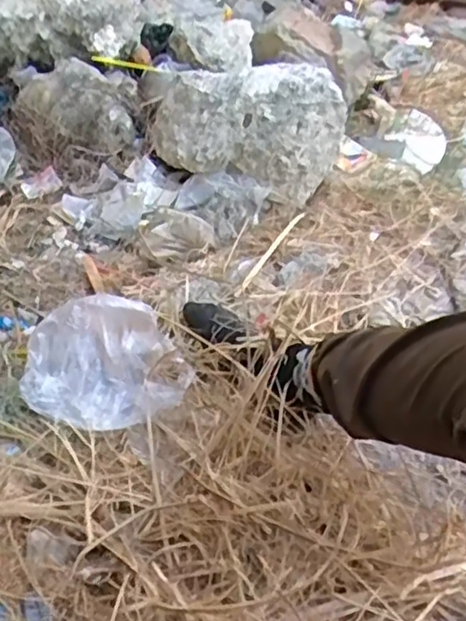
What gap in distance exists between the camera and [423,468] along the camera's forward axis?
81.2cm

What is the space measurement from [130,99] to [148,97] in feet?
0.205

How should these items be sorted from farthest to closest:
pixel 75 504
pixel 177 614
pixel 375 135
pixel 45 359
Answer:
pixel 375 135, pixel 45 359, pixel 75 504, pixel 177 614

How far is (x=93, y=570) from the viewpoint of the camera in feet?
2.293

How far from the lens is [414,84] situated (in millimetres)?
1518

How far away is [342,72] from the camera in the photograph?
135.0 centimetres

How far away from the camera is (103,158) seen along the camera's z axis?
4.003 feet

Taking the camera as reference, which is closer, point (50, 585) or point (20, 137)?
point (50, 585)

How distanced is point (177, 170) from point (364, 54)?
19.86 inches

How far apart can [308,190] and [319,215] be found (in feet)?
0.177

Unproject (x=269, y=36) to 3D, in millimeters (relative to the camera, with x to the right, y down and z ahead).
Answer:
(78, -584, 1374)

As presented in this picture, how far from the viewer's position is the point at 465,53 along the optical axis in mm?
1637

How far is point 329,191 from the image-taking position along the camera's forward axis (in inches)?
48.97

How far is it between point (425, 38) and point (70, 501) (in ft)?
4.879

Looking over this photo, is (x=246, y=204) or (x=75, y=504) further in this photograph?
(x=246, y=204)

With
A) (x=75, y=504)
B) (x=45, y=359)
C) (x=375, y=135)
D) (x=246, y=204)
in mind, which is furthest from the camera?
(x=375, y=135)

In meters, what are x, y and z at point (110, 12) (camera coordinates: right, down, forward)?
(-0.246, -0.597, 1.281)

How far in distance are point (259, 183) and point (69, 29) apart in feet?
1.646

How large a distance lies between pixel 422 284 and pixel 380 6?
106.1cm

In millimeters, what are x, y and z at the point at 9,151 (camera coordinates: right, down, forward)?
(-435, -309, 1234)

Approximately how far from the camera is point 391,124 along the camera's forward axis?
4.346ft

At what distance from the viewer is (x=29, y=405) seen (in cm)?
81.1

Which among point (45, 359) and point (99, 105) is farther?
point (99, 105)
